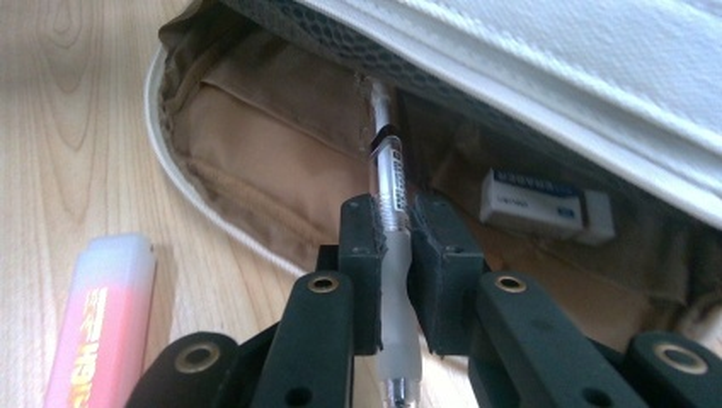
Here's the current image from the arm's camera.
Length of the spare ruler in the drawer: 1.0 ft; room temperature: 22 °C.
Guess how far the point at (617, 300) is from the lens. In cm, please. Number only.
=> 12.2
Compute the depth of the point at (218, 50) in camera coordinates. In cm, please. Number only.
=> 17.0
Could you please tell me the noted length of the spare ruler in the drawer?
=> 1.0 ft
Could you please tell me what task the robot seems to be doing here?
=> The gripper seems to be putting a pen into an open pouch or taking it out.
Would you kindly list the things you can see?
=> Gripper, pen, open pouch, eraser, pink highlighter-like item, wooden surface.
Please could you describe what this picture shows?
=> A dark gripper holds a clear and white pen at the opening of a pale pouch with a brown lining, on a light wood-grain surface.
